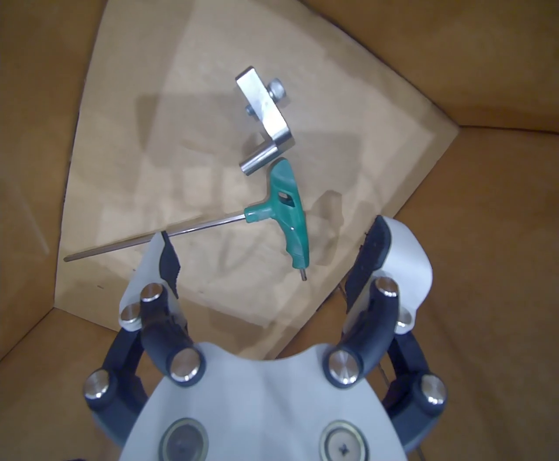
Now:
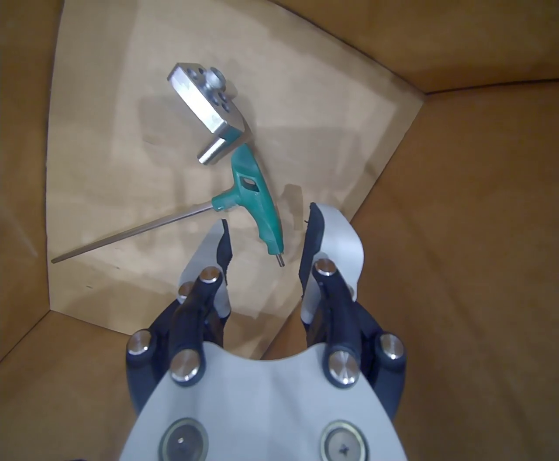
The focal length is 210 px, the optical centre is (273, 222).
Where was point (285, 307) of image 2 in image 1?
[301, 318]
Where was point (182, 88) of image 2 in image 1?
moved
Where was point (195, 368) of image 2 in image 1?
on the gripper
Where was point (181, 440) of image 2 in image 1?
on the gripper
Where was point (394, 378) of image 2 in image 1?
on the gripper
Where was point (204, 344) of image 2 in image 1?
on the gripper
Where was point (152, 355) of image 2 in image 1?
on the gripper
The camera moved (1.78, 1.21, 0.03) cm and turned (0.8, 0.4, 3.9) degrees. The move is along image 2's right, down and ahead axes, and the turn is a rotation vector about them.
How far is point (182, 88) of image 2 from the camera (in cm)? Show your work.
In image 1: it moved, so can't triangulate
Depth ≈ 9.1 cm
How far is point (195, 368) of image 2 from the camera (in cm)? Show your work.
In image 1: it moves with the camera, so can't triangulate
Depth ≈ 5.3 cm
